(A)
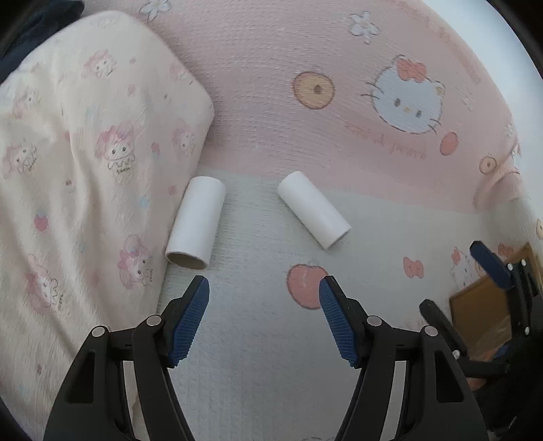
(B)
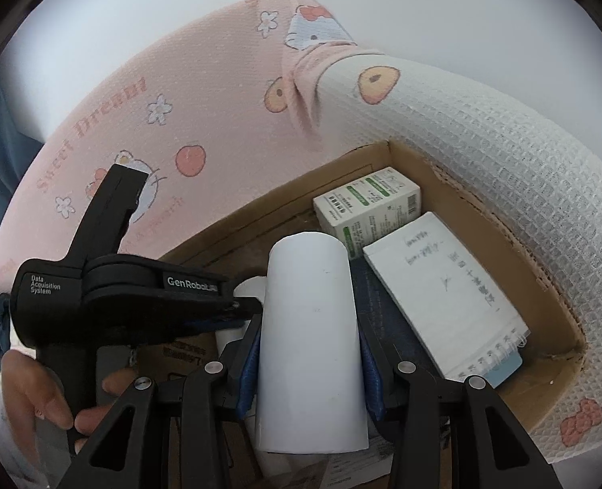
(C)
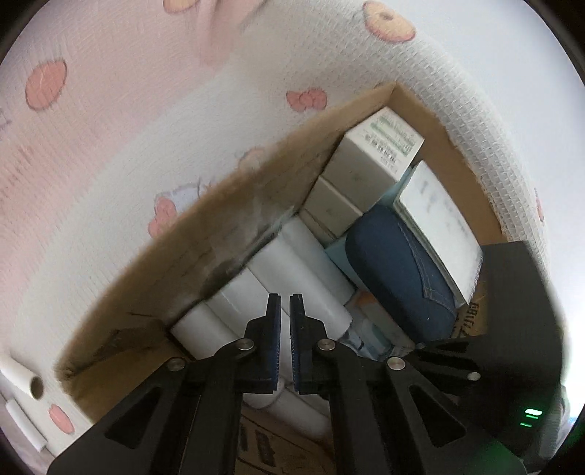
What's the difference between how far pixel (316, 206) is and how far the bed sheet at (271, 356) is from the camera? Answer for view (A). 7.1 centimeters
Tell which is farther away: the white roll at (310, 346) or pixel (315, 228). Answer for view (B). Pixel (315, 228)
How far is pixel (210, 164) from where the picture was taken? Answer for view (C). 27.1 centimeters
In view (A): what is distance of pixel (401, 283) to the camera 26.5 centimeters
